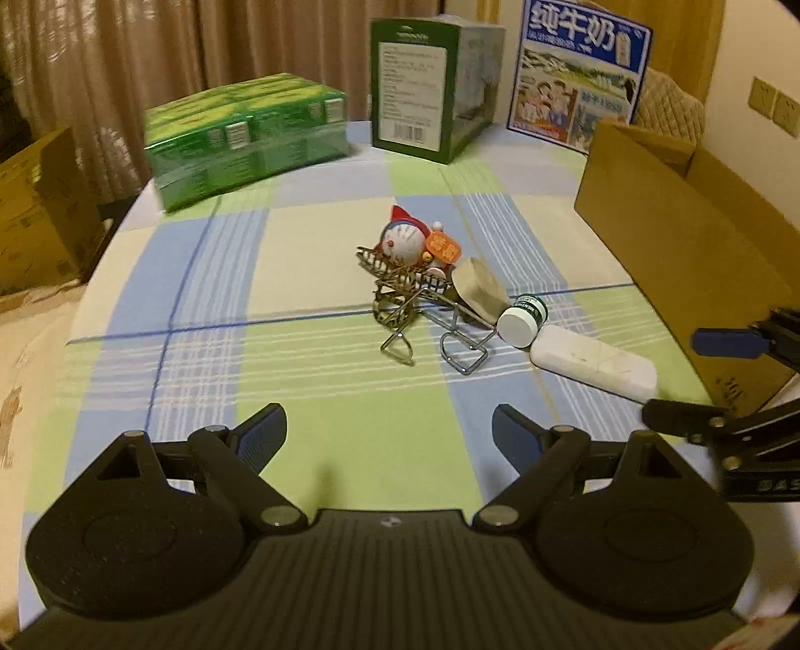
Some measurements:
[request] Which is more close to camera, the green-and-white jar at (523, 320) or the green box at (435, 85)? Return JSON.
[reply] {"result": "green-and-white jar"}
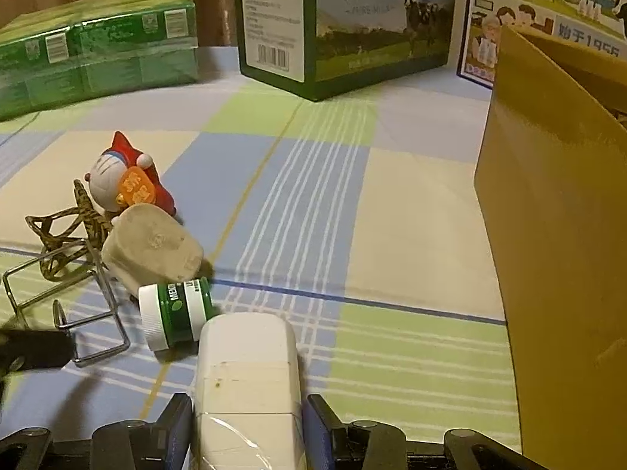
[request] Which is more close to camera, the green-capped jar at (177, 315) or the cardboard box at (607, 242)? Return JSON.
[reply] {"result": "cardboard box"}
